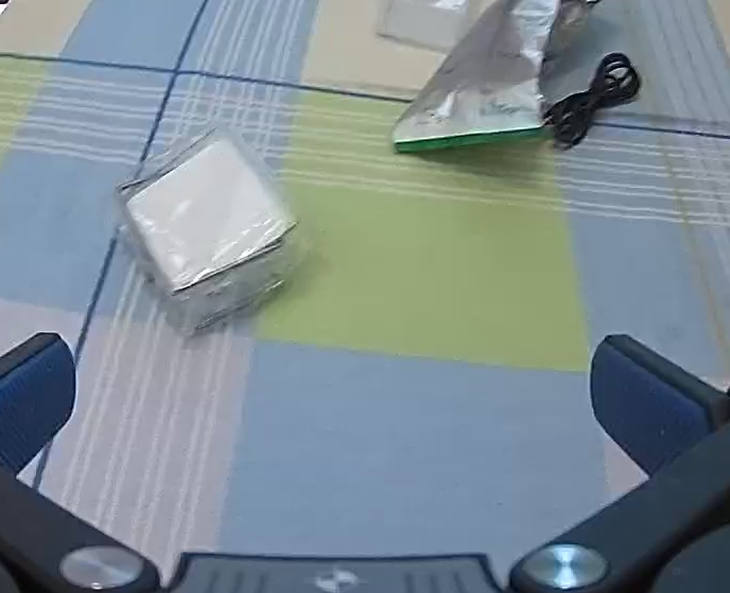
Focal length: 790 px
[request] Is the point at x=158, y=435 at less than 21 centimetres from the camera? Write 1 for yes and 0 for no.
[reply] 0
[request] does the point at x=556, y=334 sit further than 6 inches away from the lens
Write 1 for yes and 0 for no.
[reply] 1
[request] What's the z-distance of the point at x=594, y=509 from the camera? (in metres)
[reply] 0.301 metres.
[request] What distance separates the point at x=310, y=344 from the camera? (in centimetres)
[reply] 33.6 centimetres.
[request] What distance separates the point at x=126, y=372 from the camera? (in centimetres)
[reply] 31.6 centimetres.
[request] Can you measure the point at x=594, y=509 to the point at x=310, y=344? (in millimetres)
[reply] 137 millimetres.
